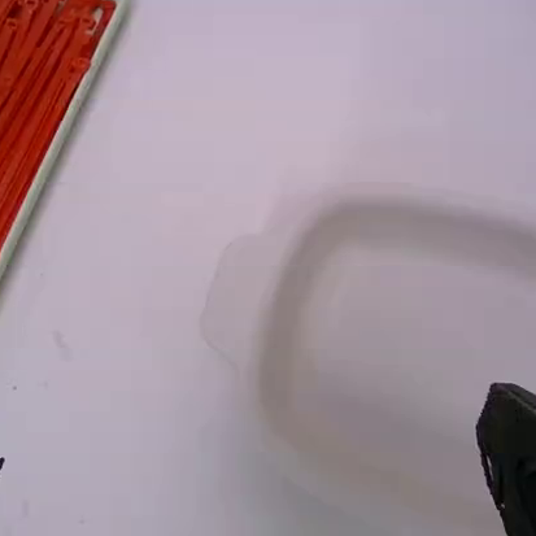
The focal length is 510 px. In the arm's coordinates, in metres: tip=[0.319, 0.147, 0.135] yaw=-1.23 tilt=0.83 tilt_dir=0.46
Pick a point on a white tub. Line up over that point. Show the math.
White tub: at (430, 343)
Spot straight below the gripper: (281, 422)
Gap right in the picture ≈ 0.073 m
Gap up in the picture ≈ 0.037 m
Picture right, in the arm's axes = (cos(yaw), sin(yaw)) = (cos(-1.23), sin(-1.23)) = (0.334, -0.942)
Picture up, in the arm's axes = (-sin(yaw), cos(yaw)) = (0.942, 0.334)
Move = gap right · picture right + gap up · picture up = 0.073 · (0.334, -0.942) + 0.037 · (0.942, 0.334) = (0.059, -0.056) m
Goal = tip + move = (0.319, 0.147) + (0.059, -0.056) = (0.378, 0.091) m
Distance to move = √(0.059² + (-0.056)²) = 0.081 m
Lined up before the move (within 0.02 m)? 0.081 ≥ 0.02, so no
